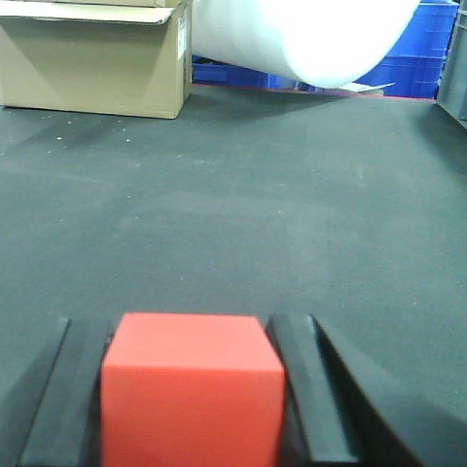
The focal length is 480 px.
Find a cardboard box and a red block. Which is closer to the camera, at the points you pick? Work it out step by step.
Cardboard box: at (98, 58), depth: about 107.9 cm
Red block: at (194, 383), depth: about 8.5 cm
Comparison: 8.5 < 107.9
Closer to the camera: red block
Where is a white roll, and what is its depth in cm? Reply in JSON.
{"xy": [318, 43], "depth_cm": 108.0}
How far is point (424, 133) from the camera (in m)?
1.01
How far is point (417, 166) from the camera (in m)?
0.87
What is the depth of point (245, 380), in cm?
8.6
